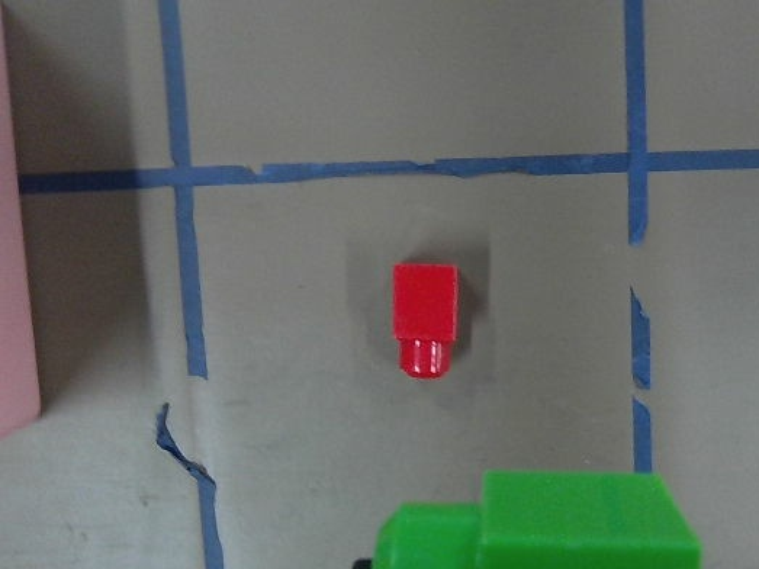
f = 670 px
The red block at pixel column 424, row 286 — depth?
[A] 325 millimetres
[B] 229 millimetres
A
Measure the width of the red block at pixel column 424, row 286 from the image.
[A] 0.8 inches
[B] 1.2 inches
B
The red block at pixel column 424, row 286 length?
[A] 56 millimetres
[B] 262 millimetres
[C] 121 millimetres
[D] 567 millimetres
A
